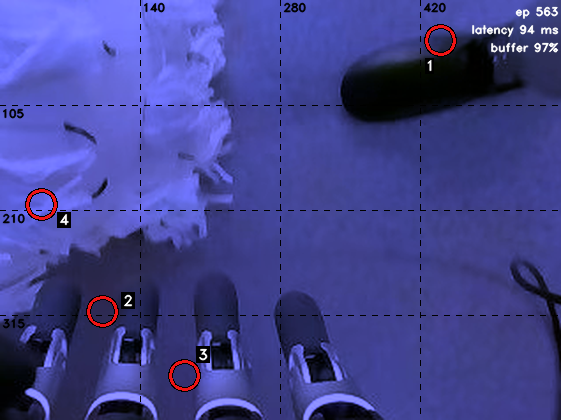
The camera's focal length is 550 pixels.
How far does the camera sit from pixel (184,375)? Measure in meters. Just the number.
0.648
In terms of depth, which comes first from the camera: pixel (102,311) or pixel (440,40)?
pixel (440,40)
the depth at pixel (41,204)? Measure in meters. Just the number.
0.297
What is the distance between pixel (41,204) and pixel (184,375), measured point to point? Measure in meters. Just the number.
0.402
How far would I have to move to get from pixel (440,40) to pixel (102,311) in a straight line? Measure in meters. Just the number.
0.444
